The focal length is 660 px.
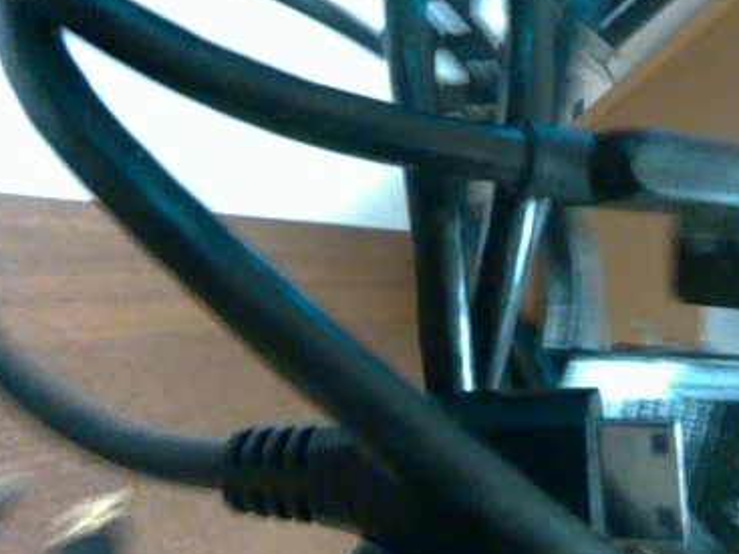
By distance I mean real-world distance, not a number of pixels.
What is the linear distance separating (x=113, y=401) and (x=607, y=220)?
676 millimetres

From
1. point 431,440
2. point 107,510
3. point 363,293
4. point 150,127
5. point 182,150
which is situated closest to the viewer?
point 431,440

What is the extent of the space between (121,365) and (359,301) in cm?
32.5

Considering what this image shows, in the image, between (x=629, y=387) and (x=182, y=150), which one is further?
(x=182, y=150)

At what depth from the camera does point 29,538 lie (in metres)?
0.465

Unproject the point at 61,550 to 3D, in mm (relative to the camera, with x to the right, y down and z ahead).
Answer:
(-200, 180, 471)

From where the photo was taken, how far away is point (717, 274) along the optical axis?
0.195 meters

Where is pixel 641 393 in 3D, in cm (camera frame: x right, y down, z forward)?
(6.2, 2.7, 14.3)

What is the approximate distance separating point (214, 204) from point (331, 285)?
0.168m

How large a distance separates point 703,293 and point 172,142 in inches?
21.19

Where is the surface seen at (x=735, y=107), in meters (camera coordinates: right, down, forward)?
(0.485, -0.225, 0.797)

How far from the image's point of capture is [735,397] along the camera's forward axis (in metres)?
0.150

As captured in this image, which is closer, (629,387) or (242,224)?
(629,387)

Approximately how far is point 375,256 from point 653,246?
15.31 inches

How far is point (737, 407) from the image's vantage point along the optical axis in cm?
15.1

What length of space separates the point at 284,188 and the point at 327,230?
0.116 m

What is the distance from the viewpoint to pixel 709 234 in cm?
19.6

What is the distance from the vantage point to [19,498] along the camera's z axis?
0.475 meters

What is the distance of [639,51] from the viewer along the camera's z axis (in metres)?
0.889

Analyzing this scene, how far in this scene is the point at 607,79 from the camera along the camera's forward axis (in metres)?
0.902

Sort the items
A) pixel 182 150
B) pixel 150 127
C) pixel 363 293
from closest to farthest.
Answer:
pixel 150 127 < pixel 182 150 < pixel 363 293

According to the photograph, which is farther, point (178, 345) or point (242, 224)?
point (242, 224)

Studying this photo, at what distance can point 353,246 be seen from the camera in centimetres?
89.6
